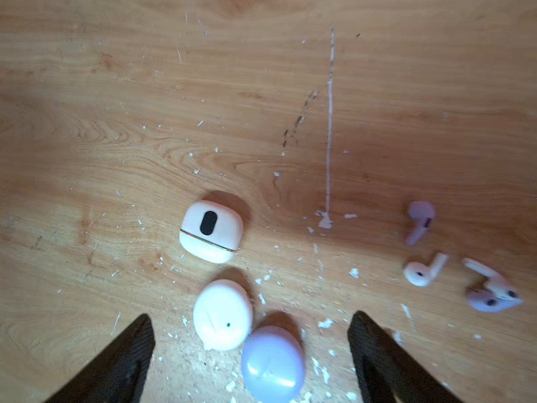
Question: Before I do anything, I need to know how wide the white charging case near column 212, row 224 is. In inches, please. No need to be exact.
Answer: I'd put it at 2 in.

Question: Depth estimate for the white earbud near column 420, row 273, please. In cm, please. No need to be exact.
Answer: The white earbud near column 420, row 273 sits about 17 cm away.

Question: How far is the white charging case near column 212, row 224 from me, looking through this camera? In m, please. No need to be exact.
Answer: Close to 0.19 m.

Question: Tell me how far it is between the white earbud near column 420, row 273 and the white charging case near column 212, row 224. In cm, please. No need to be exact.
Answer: Estimated: 16 cm.

